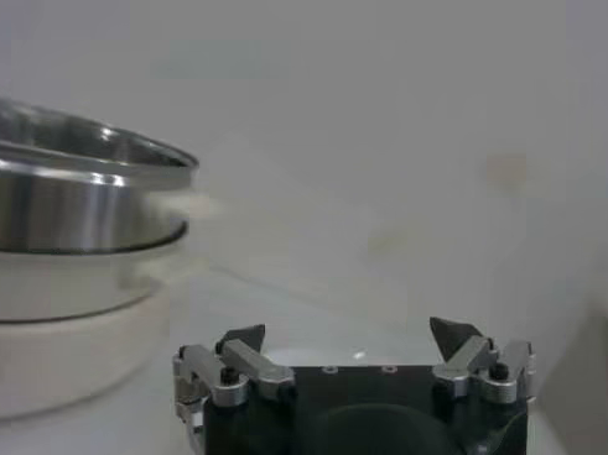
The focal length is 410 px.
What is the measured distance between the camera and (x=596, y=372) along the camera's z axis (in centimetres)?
63.3

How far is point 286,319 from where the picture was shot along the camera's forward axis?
2.121 feet

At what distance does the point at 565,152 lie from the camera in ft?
1.972

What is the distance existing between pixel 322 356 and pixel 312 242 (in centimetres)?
19.4

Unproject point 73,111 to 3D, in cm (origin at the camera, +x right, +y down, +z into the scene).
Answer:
(-40.1, -20.2, 74.1)

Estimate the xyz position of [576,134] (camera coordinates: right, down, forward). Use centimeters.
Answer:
(41.7, -14.3, 59.5)

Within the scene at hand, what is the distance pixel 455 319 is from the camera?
2.191 ft

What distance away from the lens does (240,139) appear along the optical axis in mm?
692

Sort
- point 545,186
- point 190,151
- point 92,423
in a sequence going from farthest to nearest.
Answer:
point 190,151
point 545,186
point 92,423

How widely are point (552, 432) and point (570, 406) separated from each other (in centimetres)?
5.3

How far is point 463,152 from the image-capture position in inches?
24.74

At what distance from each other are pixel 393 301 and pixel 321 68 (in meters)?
0.398

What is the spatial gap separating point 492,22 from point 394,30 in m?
0.145

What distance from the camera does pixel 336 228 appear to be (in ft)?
2.242

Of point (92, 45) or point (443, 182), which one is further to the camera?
point (92, 45)

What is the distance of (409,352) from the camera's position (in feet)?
2.264

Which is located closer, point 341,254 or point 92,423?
point 92,423

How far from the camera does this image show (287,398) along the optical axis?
146mm

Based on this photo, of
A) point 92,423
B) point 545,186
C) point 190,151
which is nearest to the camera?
point 92,423

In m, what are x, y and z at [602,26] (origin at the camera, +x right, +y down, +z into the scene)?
(0.436, -0.294, 0.567)

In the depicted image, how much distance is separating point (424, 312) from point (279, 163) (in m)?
0.349

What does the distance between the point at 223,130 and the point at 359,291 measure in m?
0.355
